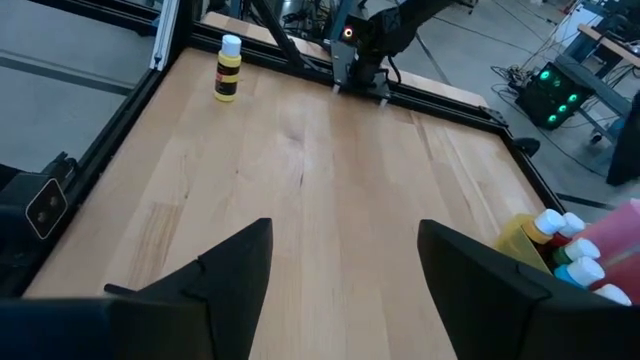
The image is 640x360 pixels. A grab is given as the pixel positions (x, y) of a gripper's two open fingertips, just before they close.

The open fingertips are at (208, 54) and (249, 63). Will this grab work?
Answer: Yes

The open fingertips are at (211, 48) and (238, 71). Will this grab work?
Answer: Yes

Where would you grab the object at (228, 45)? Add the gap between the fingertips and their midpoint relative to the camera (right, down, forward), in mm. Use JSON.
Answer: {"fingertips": [[211, 55], [247, 63]], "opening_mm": 53, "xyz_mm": [-134, -178, 488]}

